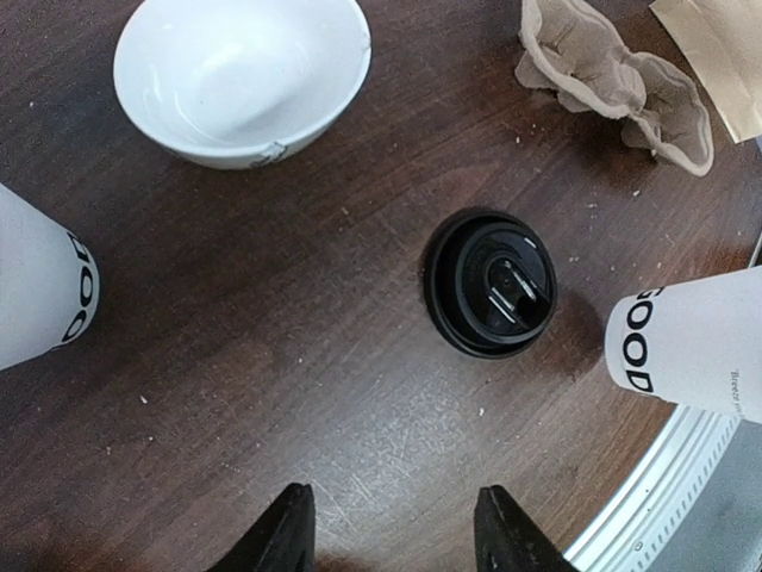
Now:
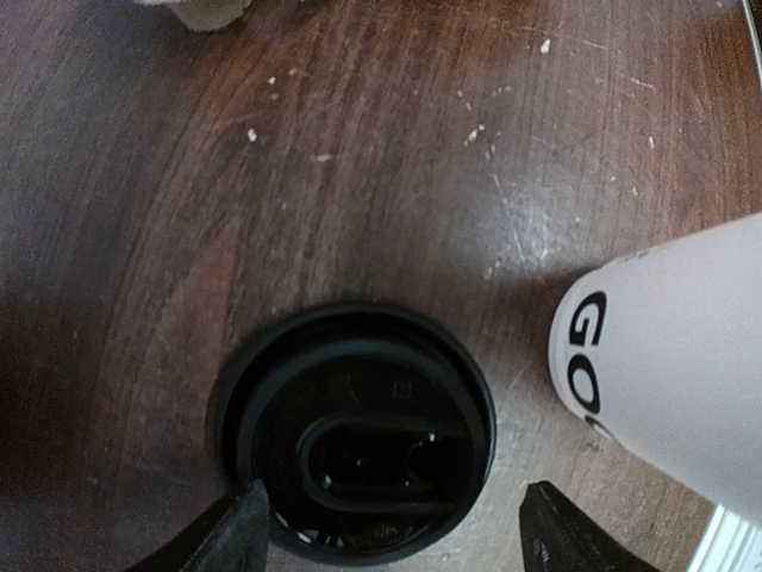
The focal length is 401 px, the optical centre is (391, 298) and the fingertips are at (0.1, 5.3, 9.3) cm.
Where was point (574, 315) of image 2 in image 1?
[629, 313]
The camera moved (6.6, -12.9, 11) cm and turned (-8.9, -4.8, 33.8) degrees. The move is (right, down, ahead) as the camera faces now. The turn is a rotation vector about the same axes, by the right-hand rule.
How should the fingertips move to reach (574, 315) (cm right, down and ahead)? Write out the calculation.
In image 1: (629, 313)
Lens distortion: too large to triangulate
Depth: about 11.9 cm
Right of the camera: about 5.8 cm
Down from the camera: about 0.5 cm
Offset = (right, down, depth) - fingertips = (5.8, 0.5, 11.9) - (0.1, 5.3, 9.3) = (5.7, -4.8, 2.6) cm
If I closed now, would that point be between the fingertips? no
